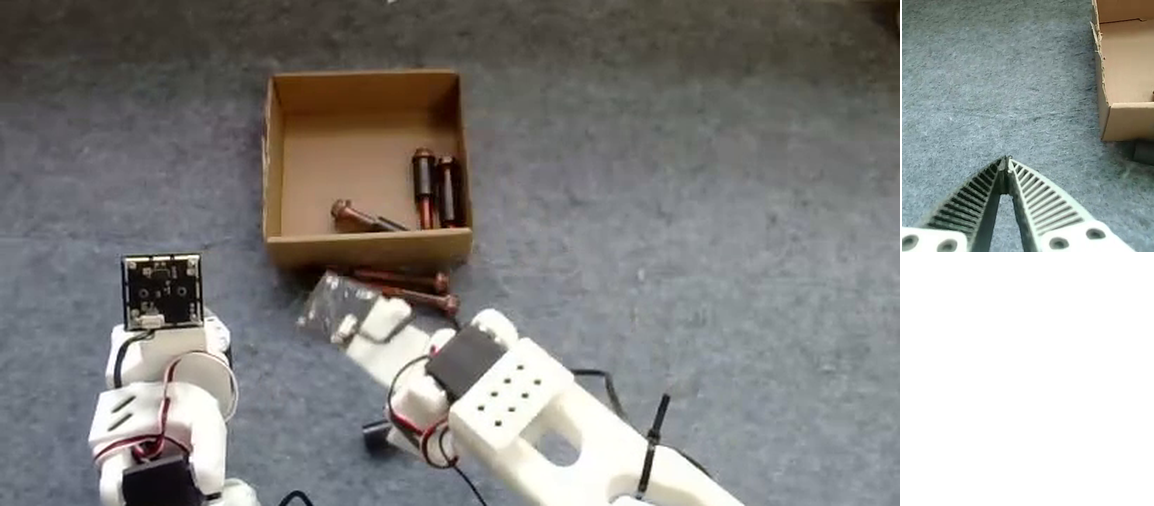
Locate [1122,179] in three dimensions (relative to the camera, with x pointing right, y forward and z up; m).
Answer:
(0.071, 0.181, -0.040)

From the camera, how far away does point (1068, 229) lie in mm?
78

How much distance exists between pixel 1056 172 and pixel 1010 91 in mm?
100

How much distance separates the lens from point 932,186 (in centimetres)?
20.7

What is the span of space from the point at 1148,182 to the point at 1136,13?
17.7cm

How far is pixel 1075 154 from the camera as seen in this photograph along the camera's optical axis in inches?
7.80

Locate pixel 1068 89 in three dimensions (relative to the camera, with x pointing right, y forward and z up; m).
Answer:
(0.040, 0.233, 0.035)

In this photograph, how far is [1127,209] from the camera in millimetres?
170

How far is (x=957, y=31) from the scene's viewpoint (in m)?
0.317

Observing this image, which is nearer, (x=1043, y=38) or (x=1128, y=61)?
(x=1128, y=61)

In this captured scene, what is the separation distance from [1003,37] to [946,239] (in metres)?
0.264

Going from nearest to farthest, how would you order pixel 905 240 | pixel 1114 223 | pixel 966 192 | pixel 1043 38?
1. pixel 905 240
2. pixel 966 192
3. pixel 1114 223
4. pixel 1043 38

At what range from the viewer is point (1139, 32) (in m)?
0.250

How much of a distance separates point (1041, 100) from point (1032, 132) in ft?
0.123

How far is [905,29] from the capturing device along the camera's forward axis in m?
0.344

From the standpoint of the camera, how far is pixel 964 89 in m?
0.260

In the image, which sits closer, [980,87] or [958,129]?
[958,129]

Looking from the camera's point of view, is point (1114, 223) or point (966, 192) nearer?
point (966, 192)

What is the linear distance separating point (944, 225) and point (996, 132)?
5.66 inches

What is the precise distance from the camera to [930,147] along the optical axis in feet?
0.751

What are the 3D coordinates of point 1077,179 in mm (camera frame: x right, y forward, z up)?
(38, 187, -42)

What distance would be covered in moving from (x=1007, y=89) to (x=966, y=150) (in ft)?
0.254

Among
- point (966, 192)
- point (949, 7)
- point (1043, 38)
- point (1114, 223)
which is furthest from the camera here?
point (949, 7)
